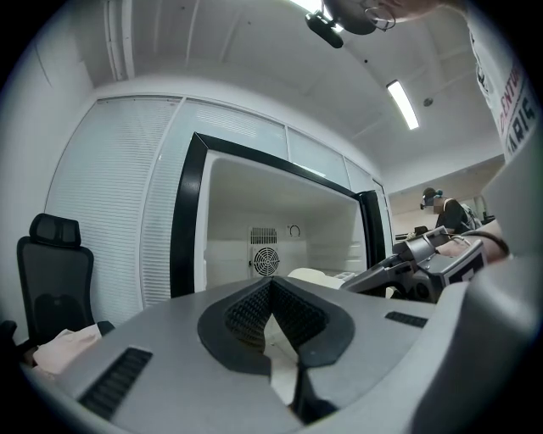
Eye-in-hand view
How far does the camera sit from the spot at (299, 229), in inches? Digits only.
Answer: 17.7
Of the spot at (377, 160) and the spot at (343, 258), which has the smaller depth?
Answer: spot at (343, 258)
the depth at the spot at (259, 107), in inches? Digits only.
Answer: 46.4
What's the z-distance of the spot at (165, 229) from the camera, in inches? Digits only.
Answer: 24.3
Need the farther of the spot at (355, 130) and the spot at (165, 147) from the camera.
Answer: spot at (355, 130)
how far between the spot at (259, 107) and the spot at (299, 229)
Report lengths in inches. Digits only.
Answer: 58.3
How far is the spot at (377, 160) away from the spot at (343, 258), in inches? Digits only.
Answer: 161.9
